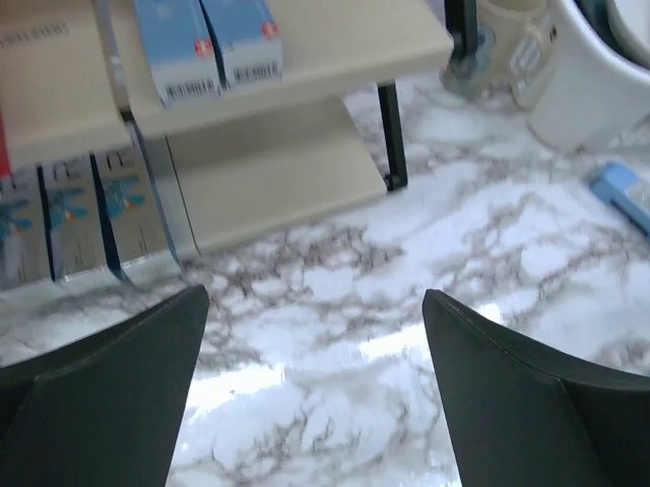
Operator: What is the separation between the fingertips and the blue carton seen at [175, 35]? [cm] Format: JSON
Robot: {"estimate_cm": 17.9}
